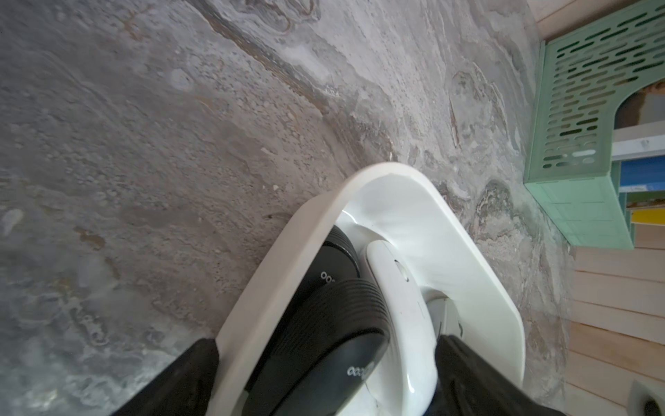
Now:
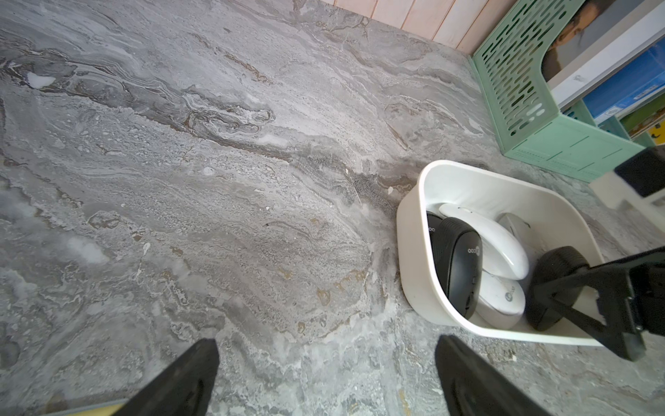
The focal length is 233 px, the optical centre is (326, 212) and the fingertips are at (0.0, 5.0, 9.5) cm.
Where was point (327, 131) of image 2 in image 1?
[384, 80]
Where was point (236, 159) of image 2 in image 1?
[238, 75]
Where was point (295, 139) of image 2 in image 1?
[340, 74]
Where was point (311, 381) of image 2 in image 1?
out of view
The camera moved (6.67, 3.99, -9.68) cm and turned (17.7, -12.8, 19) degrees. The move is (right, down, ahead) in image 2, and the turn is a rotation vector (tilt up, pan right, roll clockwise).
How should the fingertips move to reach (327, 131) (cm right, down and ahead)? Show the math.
In image 1: (384, 80)
Lens distortion: small
With the camera's turn undone = (384, 80) rotated by (-17.7, 12.8, -19) degrees = (398, 139)
Parallax in x = 398 - 327 = 71 px
Pixels from centre = 398 - 326 = 72 px
Depth = (focal length * move right - pixels from centre * move ahead) / parallax = (233 * 6.67 - 72 * (-9.68)) / 71 = (1554.11 - (-696.96)) / 71 = 2251.07 / 71 = 31.7 cm
Right of the camera ≈ 0.2 cm
Down from the camera ≈ -10.3 cm
Offset = (right, down, depth) - fingertips = (0.2, -10.3, 31.7) - (0.0, 5.0, 9.5) = (0.2, -15.3, 22.2) cm
Between the fingers? no
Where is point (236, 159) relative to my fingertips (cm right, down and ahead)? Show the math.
In image 1: (238, 75)
Lens distortion: small
With the camera's turn undone = (238, 75) rotated by (-17.7, 12.8, -19) degrees = (277, 185)
Parallax in x = 277 - 236 = 41 px
Pixels from centre = 277 - 326 = -49 px
Depth = (focal length * move right - pixels from centre * move ahead) / parallax = (233 * 6.67 - (-49) * (-9.68)) / 41 = (1554.11 - 474.32) / 41 = 1079.79 / 41 = 26.3 cm
Right of the camera ≈ -10.2 cm
Down from the camera ≈ -5.5 cm
Offset = (right, down, depth) - fingertips = (-10.2, -5.5, 26.3) - (0.0, 5.0, 9.5) = (-10.2, -10.5, 16.8) cm
Between the fingers? no
